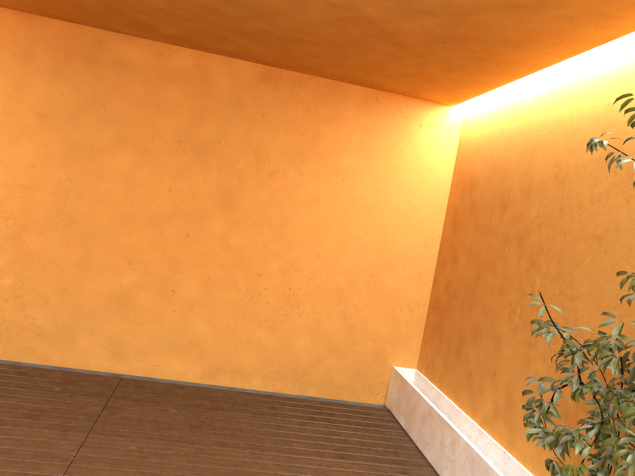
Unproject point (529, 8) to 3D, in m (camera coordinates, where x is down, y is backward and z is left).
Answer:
(-1.21, -2.90, -1.12)

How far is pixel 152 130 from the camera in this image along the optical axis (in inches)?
193

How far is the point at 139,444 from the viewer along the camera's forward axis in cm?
369

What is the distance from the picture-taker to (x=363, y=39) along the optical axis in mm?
3838

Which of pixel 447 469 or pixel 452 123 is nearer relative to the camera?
pixel 447 469

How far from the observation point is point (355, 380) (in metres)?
5.37

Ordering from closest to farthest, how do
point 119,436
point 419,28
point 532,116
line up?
point 419,28 < point 119,436 < point 532,116

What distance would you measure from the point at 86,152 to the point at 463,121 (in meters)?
3.50

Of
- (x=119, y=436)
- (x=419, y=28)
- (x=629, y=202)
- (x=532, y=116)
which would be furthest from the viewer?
(x=532, y=116)

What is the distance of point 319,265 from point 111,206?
195 cm

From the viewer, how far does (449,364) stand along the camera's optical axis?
4760mm

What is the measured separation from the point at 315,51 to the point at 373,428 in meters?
3.17

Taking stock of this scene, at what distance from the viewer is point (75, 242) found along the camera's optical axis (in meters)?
4.87

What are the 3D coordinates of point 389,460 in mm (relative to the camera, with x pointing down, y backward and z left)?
(1676, -4145, -545)

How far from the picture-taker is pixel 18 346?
15.9 ft

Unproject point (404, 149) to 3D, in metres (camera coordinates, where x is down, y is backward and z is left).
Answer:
(-0.86, -5.28, -0.84)

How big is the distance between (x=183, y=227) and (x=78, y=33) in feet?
6.23

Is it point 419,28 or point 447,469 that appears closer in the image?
point 419,28

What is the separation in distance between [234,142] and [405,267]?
2.02 meters

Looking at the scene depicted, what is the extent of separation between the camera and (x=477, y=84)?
4.44m

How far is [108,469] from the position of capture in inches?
130

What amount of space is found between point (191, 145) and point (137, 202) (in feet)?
2.32
